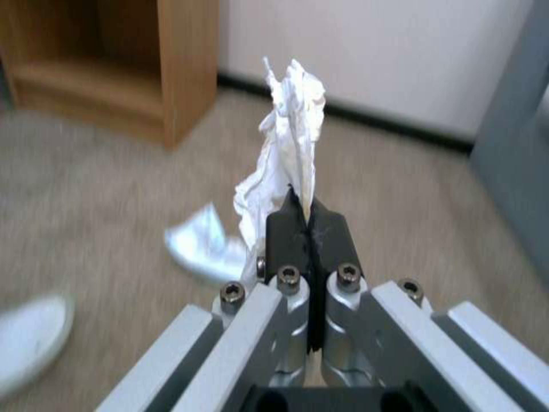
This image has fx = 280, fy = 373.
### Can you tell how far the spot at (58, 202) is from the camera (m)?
0.494

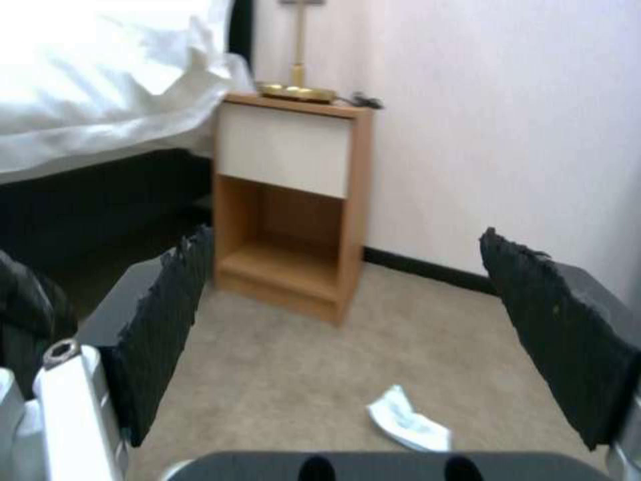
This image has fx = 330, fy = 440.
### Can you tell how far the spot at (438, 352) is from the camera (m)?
0.831

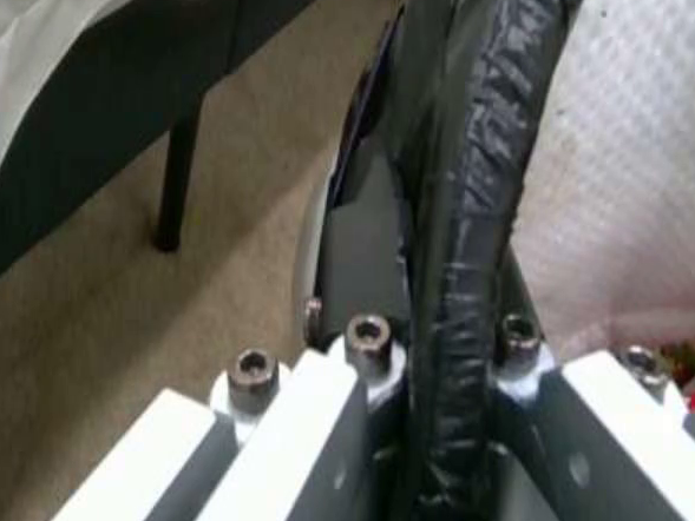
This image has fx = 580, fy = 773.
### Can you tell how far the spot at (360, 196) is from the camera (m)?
0.121

